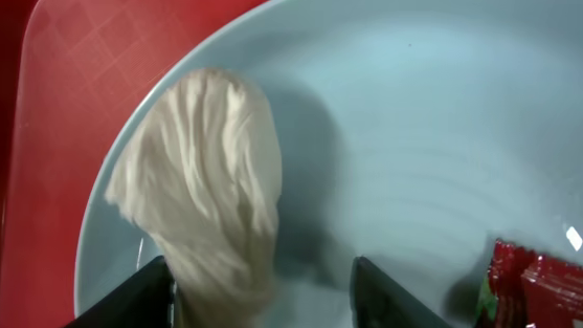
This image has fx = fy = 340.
Prompt: Tell me how far the end effector's fingertips are from the red snack wrapper near 561,285.
A: 7.7 centimetres
B: 3.7 centimetres
Response: A

Prompt: The pale round plate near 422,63 is the target. How far do I shift sideways and vertically to align?
A: left: 4.0 centimetres, up: 5.5 centimetres
B: left: 4.0 centimetres, down: 5.5 centimetres
C: right: 4.0 centimetres, up: 5.5 centimetres
D: right: 4.0 centimetres, down: 5.5 centimetres
Response: C

Prompt: What is the forward (approach-axis) distance from the jaw tips to the pale round plate?
A: 1.5 centimetres
B: 2.9 centimetres
Response: A

